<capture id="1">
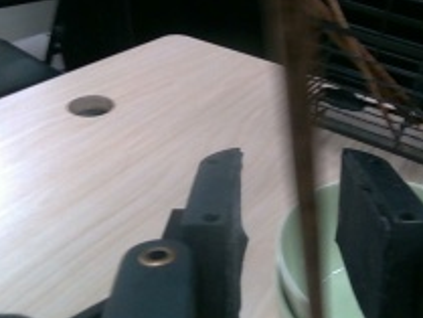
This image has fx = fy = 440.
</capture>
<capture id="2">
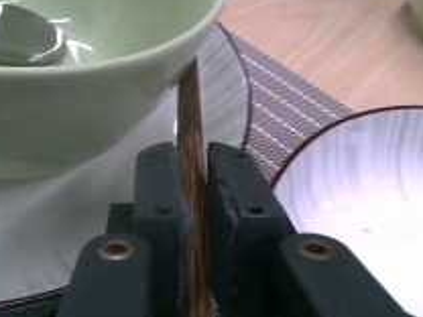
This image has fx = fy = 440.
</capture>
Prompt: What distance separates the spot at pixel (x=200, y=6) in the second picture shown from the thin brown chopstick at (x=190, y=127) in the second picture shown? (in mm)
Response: 41 millimeters

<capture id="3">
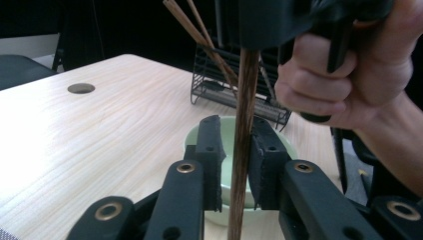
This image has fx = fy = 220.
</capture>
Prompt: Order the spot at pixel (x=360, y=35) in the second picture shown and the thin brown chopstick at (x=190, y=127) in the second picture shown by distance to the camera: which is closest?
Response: The thin brown chopstick at (x=190, y=127) in the second picture shown

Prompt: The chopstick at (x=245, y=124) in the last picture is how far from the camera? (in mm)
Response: 84 millimeters

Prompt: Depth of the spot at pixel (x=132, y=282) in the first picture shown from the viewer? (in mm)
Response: 65 millimeters

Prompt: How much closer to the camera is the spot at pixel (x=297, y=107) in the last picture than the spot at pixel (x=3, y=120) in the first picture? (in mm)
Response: 301 millimeters

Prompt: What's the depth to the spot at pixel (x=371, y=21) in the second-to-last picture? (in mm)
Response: 296 millimeters

